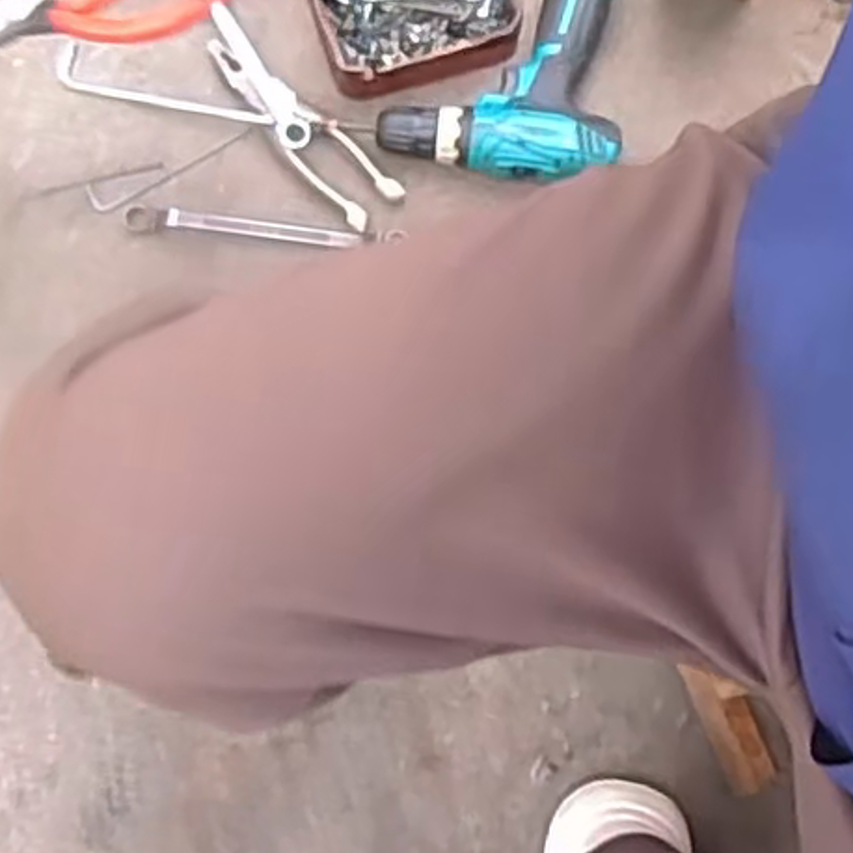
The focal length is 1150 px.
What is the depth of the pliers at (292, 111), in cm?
91.0
